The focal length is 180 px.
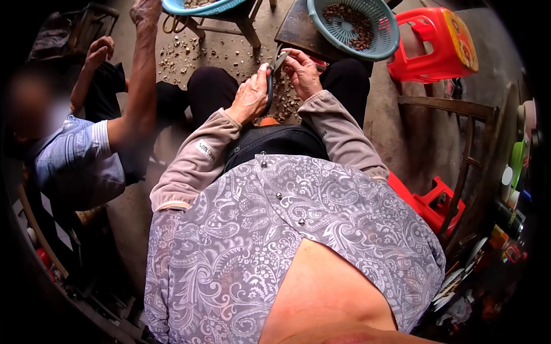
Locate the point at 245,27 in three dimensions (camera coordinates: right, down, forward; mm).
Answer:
(-94, -495, 465)

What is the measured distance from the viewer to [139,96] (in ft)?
0.866

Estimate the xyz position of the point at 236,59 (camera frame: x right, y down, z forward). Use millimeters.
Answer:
(-175, -527, 722)

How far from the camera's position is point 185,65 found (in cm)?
71.3

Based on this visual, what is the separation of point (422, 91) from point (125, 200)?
2148 millimetres

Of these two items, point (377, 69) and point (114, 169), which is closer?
point (114, 169)

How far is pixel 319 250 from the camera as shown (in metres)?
0.177

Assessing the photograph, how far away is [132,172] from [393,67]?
4.277ft

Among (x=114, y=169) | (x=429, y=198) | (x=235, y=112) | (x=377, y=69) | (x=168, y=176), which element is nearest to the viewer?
(x=168, y=176)

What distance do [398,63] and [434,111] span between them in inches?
21.70

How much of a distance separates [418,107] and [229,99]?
1.115m

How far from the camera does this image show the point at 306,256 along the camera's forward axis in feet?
0.561

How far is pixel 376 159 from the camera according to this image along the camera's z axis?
0.323m

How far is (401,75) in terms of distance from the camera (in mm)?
645

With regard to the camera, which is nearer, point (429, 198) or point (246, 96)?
point (246, 96)

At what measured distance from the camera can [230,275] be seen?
0.517ft

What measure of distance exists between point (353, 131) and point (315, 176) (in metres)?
0.160

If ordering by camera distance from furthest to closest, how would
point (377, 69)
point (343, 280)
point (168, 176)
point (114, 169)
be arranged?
point (377, 69) → point (114, 169) → point (168, 176) → point (343, 280)

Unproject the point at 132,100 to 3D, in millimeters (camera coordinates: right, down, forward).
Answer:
(-296, -144, 264)

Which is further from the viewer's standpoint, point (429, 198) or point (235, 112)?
point (429, 198)

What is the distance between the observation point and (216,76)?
0.356m

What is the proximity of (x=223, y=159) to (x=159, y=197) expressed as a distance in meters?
0.164

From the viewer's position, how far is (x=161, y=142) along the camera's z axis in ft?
2.748
